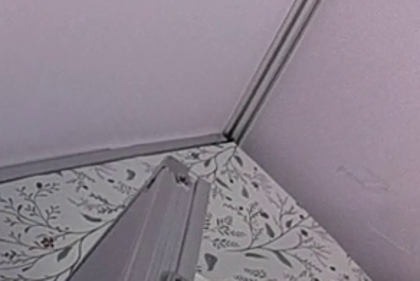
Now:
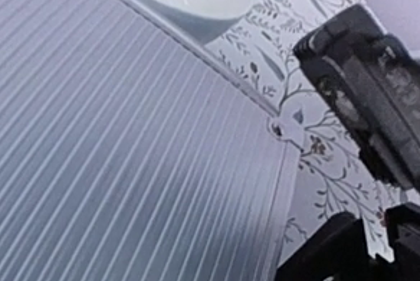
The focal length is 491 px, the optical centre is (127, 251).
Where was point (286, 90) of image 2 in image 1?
out of view
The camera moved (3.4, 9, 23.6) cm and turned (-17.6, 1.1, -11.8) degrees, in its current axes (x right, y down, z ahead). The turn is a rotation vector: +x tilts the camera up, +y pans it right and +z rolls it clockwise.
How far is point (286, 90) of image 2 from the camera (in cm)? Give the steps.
Same point in image 1: out of view, so can't triangulate
Depth: about 31.9 cm
